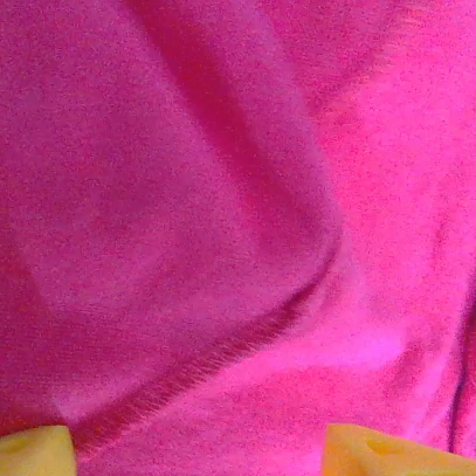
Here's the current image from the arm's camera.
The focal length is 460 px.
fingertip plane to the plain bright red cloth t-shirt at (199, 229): 20 mm.
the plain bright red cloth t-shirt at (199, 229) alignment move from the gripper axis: Right: 1 mm / up: 40 mm.
